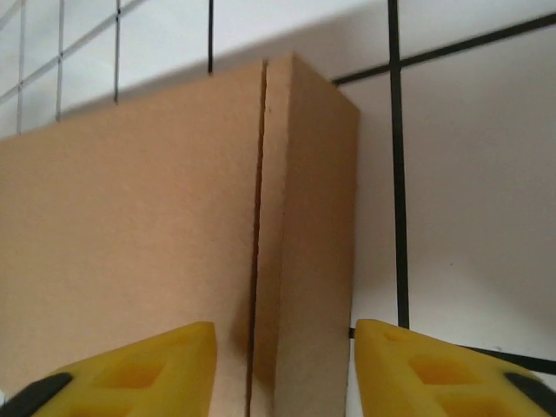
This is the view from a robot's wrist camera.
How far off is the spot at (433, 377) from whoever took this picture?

7.2 cm

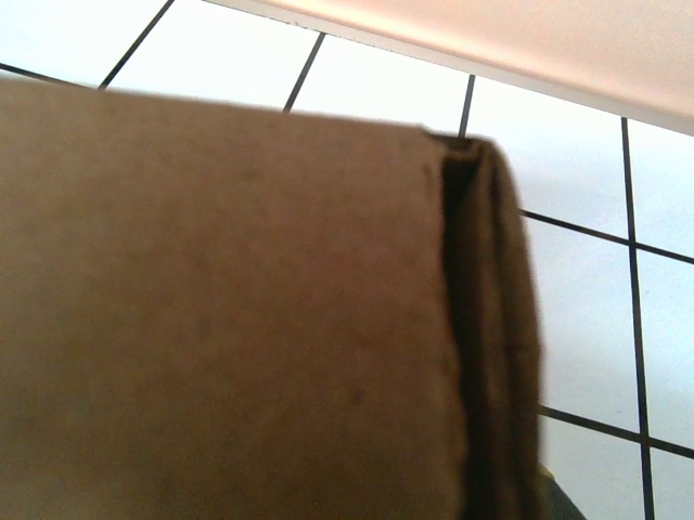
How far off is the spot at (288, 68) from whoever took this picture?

25.6 cm

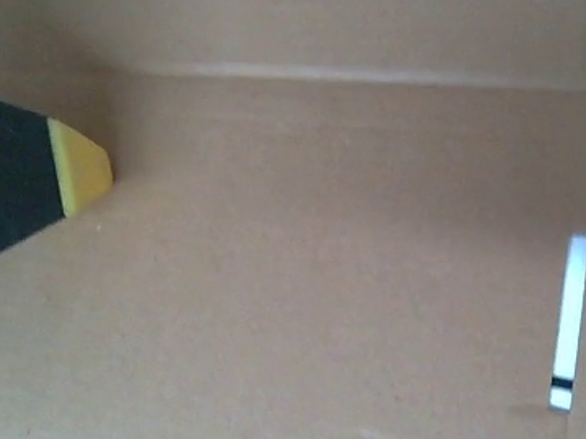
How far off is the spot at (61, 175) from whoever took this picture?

24.1 cm

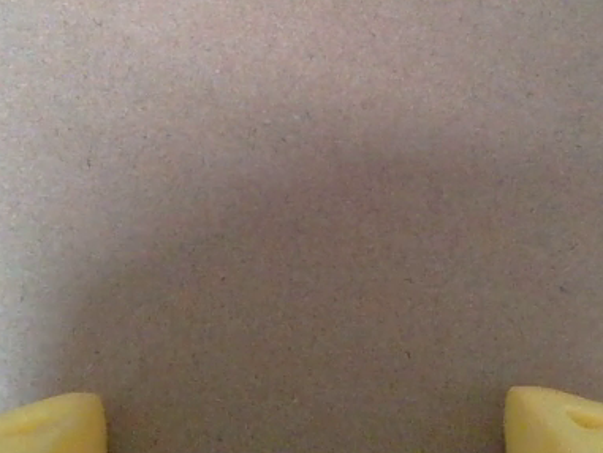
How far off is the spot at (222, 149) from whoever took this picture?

10.0 cm

